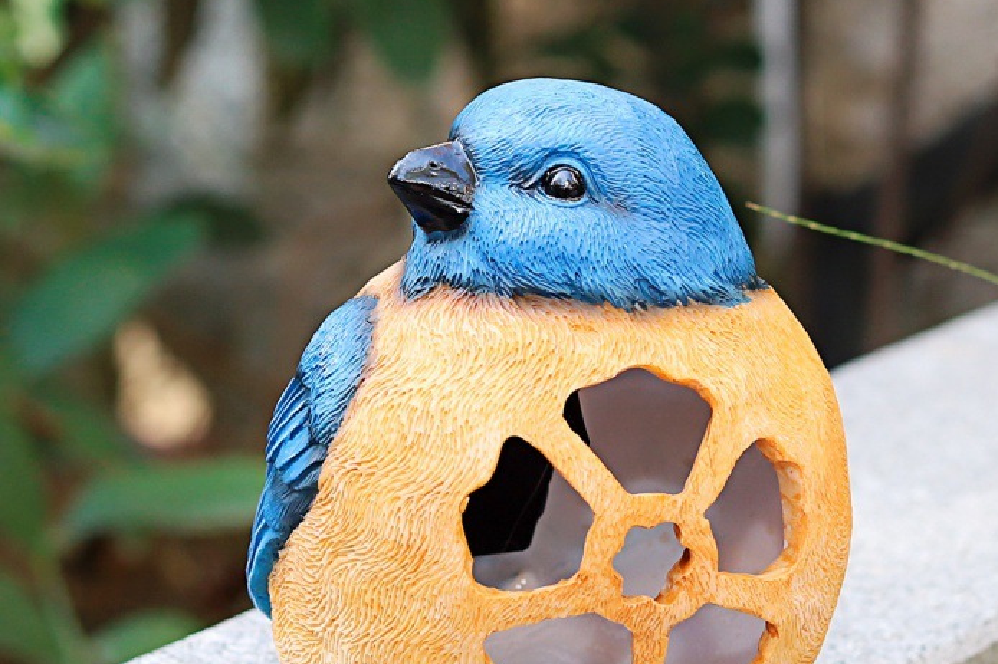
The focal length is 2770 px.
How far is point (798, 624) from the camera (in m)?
0.655
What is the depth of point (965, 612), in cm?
78.5
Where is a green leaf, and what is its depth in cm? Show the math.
Pixel: (170, 499)
Endpoints: (66, 515), (262, 485)
Size in pixels = sqrt((262 - 66)^2 + (515 - 485)^2) = 198 px
Actual size ≈ 7.4 cm
Depth = focal length * actual size / size in pixels = 2770 * 7.4 / 198 = 103.5 cm
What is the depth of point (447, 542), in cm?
62.8
